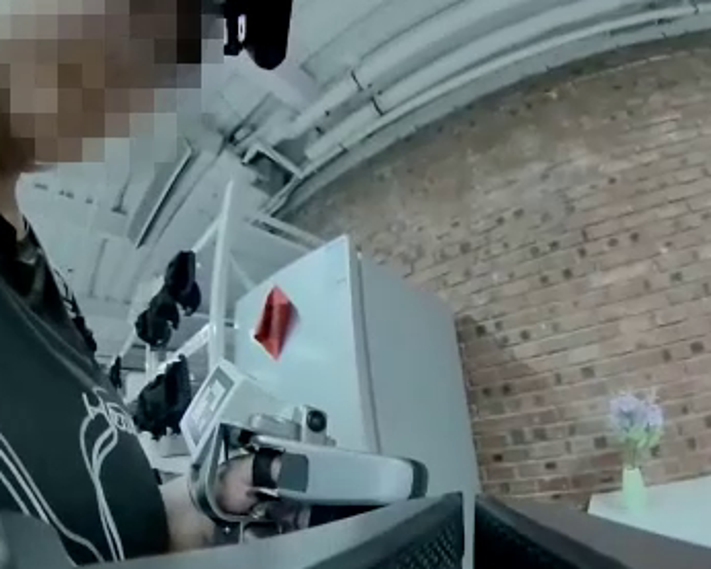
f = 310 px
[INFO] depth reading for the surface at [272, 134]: 187.2 centimeters.
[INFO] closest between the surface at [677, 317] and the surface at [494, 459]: The surface at [677, 317].
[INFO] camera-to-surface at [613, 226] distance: 88.2 centimeters.
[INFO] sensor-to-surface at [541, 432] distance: 86.5 centimeters.
